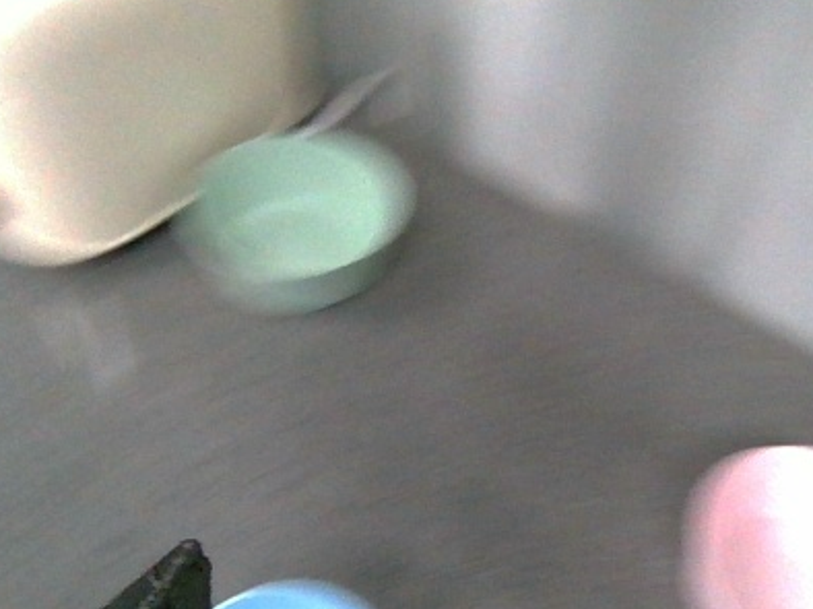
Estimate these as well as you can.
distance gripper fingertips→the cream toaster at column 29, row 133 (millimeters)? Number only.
435
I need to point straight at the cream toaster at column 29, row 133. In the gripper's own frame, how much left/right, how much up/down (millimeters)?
241 left, 35 down
